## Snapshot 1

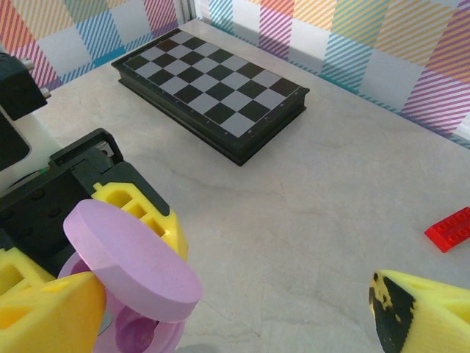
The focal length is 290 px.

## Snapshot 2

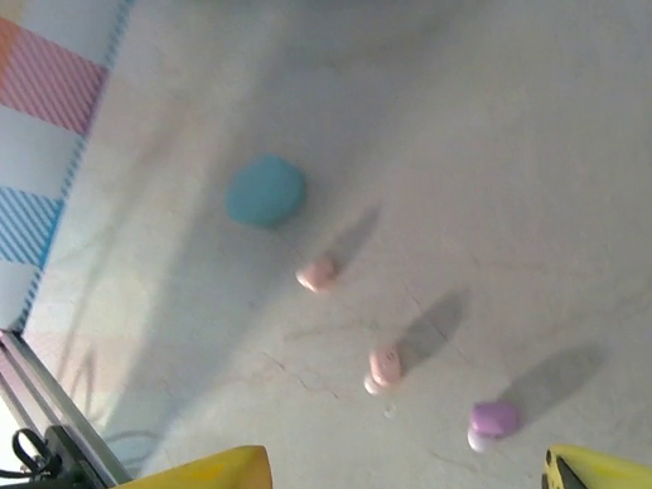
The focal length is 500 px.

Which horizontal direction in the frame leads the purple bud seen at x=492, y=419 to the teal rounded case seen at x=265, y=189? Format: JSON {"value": "left"}
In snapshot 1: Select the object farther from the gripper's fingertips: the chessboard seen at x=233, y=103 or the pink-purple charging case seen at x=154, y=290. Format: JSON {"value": "chessboard"}
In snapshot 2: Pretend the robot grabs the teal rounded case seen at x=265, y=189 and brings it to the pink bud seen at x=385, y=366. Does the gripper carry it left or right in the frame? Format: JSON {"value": "right"}
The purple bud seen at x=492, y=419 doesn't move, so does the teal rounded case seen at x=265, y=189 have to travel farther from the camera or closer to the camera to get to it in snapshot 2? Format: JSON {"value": "closer"}
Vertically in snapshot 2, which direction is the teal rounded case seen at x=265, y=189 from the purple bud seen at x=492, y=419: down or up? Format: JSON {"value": "up"}
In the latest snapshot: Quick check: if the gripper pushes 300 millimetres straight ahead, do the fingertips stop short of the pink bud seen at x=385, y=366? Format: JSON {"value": false}
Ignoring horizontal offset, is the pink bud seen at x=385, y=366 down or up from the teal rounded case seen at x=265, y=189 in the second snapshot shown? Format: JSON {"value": "down"}
